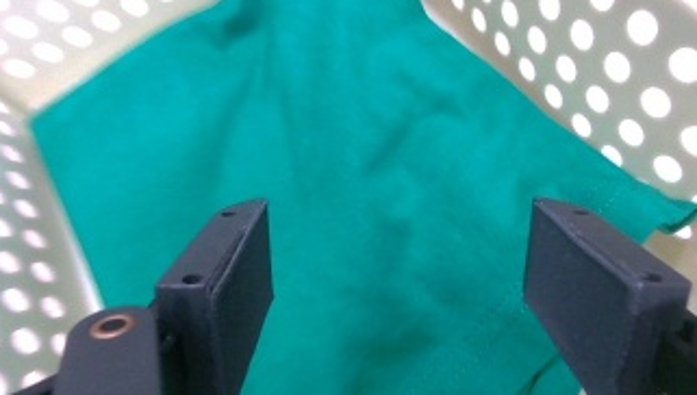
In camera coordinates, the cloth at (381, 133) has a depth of 16.5 cm.
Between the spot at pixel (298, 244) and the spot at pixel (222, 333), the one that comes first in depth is the spot at pixel (222, 333).
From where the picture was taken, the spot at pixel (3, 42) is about 20.6 cm away.
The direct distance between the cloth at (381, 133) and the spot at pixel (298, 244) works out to 4.8 cm.
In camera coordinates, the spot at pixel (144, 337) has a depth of 6.4 cm.
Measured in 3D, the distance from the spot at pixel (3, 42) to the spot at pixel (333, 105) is 15.2 cm.
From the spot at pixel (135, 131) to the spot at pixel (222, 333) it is 14.2 cm.
